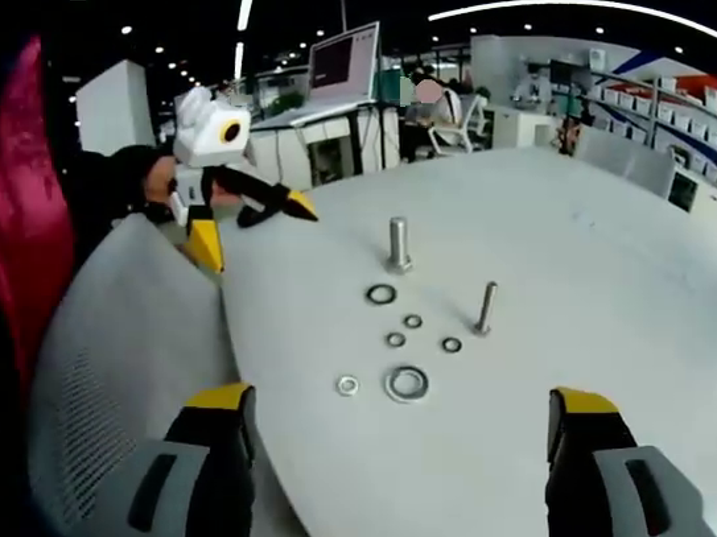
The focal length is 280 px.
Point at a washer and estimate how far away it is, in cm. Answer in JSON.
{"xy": [412, 375], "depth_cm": 22.4}
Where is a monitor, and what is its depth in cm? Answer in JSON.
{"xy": [342, 60], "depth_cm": 67.3}
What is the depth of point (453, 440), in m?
0.17
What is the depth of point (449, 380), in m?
0.22
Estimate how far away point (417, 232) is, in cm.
41.8
